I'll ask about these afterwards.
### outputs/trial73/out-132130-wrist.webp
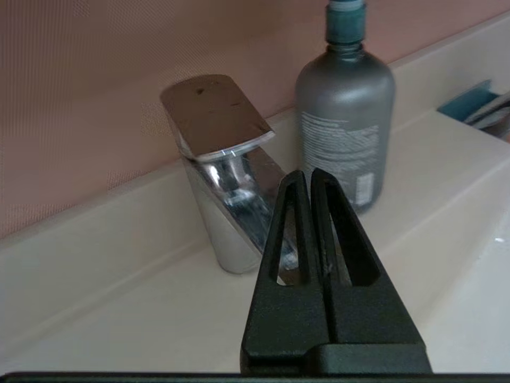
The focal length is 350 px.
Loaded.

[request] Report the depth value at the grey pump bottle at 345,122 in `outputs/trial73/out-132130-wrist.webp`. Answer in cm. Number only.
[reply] 24.7
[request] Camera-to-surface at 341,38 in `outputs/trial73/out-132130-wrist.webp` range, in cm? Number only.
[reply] 22.7
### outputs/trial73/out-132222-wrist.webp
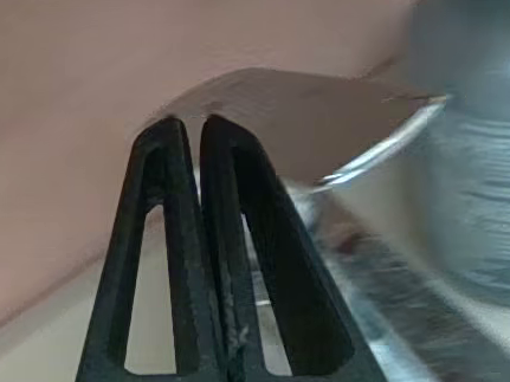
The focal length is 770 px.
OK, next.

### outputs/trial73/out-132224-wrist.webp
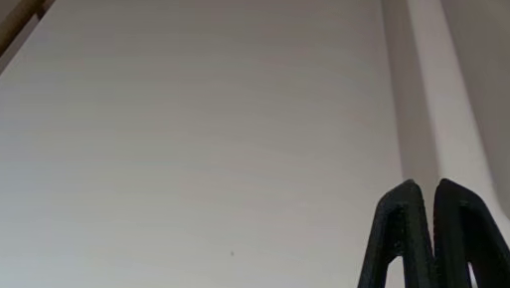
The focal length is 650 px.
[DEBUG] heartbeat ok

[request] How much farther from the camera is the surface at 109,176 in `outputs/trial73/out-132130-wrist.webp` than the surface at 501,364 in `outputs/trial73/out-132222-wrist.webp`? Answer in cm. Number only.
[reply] 9.4
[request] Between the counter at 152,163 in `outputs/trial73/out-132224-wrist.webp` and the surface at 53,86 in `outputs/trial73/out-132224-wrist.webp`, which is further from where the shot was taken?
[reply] surface at 53,86 in `outputs/trial73/out-132224-wrist.webp`
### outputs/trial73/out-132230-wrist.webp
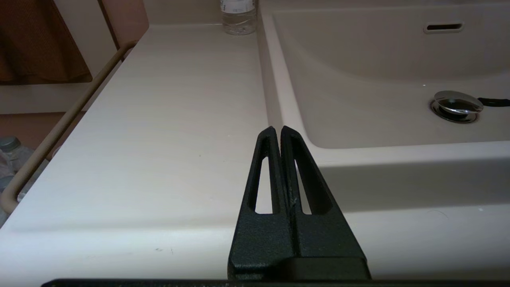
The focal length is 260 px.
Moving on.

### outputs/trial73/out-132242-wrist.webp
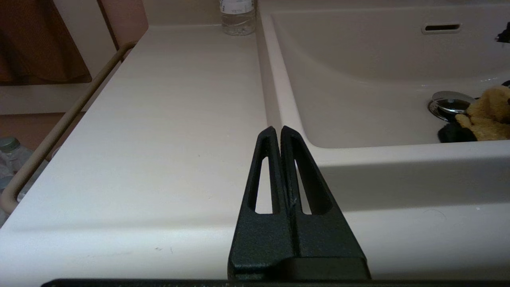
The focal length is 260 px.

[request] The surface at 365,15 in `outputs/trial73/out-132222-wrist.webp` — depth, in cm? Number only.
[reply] 32.3
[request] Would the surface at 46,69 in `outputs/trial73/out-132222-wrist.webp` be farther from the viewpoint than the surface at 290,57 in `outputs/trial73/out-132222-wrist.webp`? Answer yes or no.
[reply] no
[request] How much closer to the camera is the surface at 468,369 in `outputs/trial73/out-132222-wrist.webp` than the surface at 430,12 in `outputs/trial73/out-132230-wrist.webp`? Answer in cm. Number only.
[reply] 22.3
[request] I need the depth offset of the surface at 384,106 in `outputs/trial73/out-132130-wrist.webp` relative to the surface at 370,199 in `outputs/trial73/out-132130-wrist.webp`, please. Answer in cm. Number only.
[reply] -5.5
